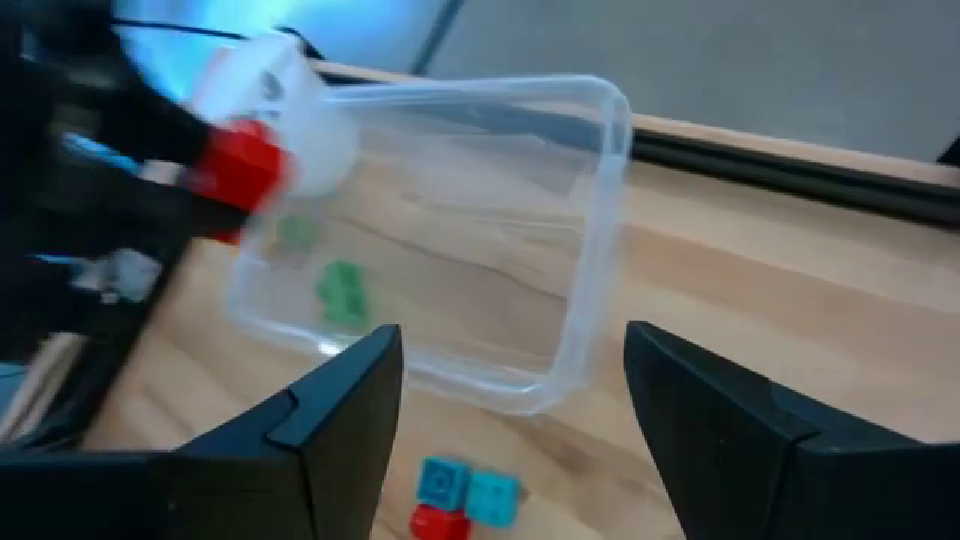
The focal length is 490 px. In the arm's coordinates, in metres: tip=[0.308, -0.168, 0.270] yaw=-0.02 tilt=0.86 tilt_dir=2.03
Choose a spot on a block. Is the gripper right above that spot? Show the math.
Block: pixel (444, 473)
Going straight down, the gripper lands at: (679, 427)
Error right in the picture ≈ -0.167 m
Error up in the picture ≈ -0.030 m
Picture right, in the arm's axes = (cos(yaw), sin(yaw)) = (cos(-0.02), sin(-0.02)) = (1.000, -0.020)
Picture up, in the arm's axes = (-sin(yaw), cos(yaw)) = (0.020, 1.000)
Move = error right × picture right + error up × picture up = -0.167 × (1.000, -0.020) + (-0.030) × (0.020, 1.000) = (-0.168, -0.027) m
Target = tip + move = (0.308, -0.168) + (-0.168, -0.027) = (0.140, -0.195) m
Length of the move = √((-0.168)² + (-0.027)²) = 0.170 m
Lined up (within 0.02 m)? 0.170 ≥ 0.02, so no
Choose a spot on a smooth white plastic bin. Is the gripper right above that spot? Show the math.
Smooth white plastic bin: pixel (468, 210)
Going straight down, the gripper lands at: (679, 427)
Error right in the picture ≈ -0.158 m
Error up in the picture ≈ 0.198 m
Picture right, in the arm's axes = (cos(yaw), sin(yaw)) = (cos(-0.02), sin(-0.02)) = (1.000, -0.020)
Picture up, in the arm's axes = (-sin(yaw), cos(yaw)) = (0.020, 1.000)
Move = error right × picture right + error up × picture up = -0.158 × (1.000, -0.020) + 0.198 × (0.020, 1.000) = (-0.154, 0.201) m
Target = tip + move = (0.308, -0.168) + (-0.154, 0.201) = (0.154, 0.033) m
Length of the move = √((-0.154)² + 0.201²) = 0.253 m
Lined up (within 0.02 m)? 0.253 ≥ 0.02, so no
